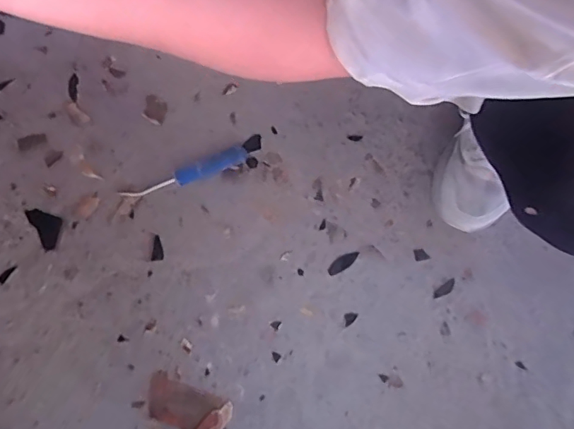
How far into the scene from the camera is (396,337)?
67.9 centimetres

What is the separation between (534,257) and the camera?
711mm

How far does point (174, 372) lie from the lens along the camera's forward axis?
665mm

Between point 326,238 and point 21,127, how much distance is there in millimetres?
464

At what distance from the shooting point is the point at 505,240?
0.702 m

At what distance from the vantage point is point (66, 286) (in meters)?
0.686

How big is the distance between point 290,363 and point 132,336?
0.213 m

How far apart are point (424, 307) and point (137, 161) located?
444 millimetres

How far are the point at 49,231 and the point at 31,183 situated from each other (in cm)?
7.6

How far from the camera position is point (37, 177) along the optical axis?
2.337ft

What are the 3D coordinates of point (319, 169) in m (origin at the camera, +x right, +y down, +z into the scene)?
(0.045, -0.063, 0.716)

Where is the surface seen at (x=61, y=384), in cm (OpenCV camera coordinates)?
(-29.5, 22.2, 66.2)

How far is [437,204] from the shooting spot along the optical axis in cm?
69.5

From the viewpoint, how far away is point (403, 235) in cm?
70.0

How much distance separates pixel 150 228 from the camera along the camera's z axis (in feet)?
2.298

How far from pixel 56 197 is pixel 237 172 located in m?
0.254

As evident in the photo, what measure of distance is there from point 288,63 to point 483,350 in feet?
1.647

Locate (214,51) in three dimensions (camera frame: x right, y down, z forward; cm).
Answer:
(-5.1, -11.4, 35.4)
